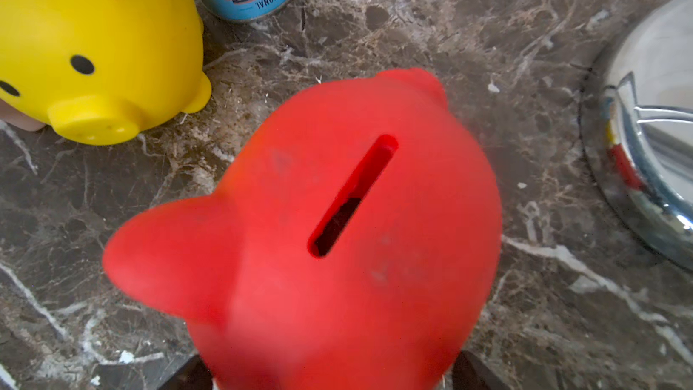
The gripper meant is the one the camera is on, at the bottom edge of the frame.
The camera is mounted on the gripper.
the yellow piggy bank at (76, 32) along-axis offset from the fingertips	6.5 centimetres.
Wrist-cam up/down from the tool axis toward the yellow piggy bank at (76, 32)	Up.
the yellow piggy bank at (76, 32) left/right of gripper	Left.
